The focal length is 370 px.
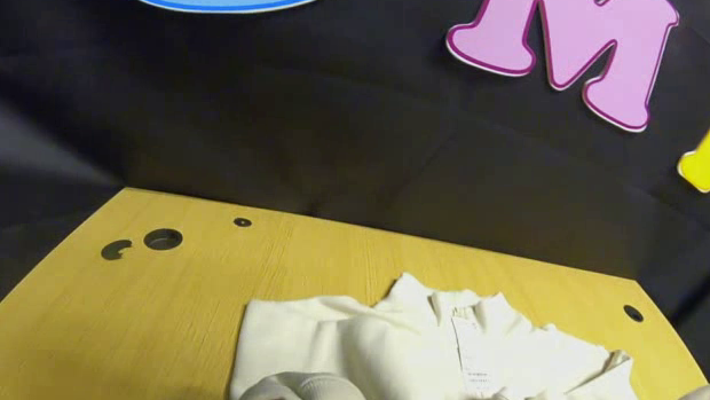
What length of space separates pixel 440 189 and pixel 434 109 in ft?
0.456

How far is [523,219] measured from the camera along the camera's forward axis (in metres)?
0.529

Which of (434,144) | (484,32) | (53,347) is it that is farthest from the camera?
(434,144)

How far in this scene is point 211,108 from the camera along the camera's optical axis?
17.49 inches

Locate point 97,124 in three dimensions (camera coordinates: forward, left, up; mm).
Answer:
(434, 366, 145)

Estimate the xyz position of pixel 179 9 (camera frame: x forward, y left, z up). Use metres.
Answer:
(0.340, 0.189, 0.264)

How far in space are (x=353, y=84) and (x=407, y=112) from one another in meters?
0.080

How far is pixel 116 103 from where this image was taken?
1.374 ft

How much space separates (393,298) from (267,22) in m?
0.395

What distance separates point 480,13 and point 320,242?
0.409m

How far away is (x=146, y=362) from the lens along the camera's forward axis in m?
0.255

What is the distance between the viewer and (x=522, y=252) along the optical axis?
57.0cm

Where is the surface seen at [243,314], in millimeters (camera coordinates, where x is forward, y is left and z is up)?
(347, 114, -133)

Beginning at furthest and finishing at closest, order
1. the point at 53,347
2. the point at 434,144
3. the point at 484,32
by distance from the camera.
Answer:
1. the point at 434,144
2. the point at 484,32
3. the point at 53,347

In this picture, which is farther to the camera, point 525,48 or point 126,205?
point 126,205

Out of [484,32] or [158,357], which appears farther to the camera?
[484,32]

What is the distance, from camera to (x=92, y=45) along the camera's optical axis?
1.157 ft

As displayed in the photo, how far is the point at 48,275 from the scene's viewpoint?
0.316m

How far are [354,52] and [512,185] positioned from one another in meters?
0.296

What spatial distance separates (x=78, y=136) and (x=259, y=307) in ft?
1.366

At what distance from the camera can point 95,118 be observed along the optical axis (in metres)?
0.427

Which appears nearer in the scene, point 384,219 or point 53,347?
point 53,347

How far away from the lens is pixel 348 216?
0.565 m
